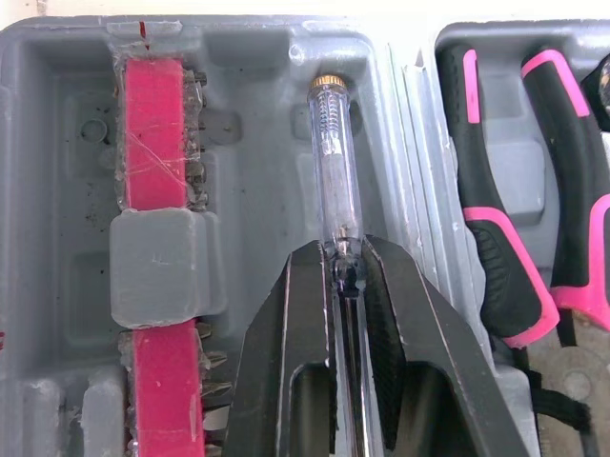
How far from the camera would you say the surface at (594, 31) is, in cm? 11.6
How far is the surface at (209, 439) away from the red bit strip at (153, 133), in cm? 7.9
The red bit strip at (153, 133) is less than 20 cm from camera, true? yes
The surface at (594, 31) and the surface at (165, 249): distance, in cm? 14.6
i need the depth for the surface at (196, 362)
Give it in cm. 8.9
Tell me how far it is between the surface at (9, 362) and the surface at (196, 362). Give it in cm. 4.2
